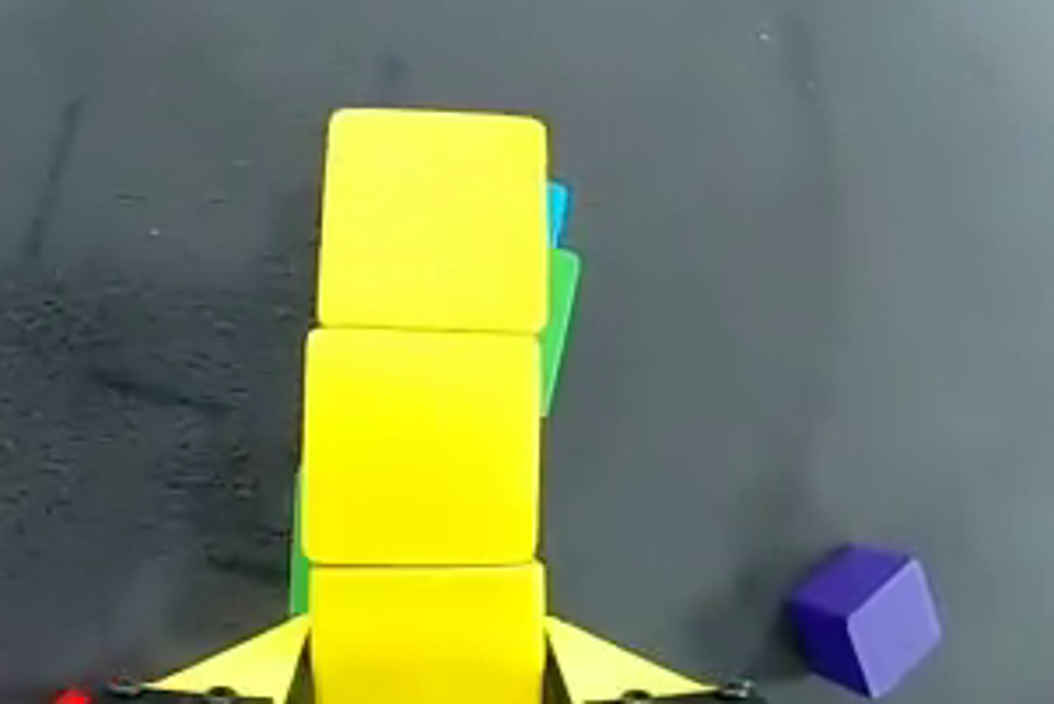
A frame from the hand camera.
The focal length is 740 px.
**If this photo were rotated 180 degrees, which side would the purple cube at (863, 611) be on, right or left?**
Left

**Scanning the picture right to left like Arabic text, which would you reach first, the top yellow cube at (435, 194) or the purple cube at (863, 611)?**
The purple cube

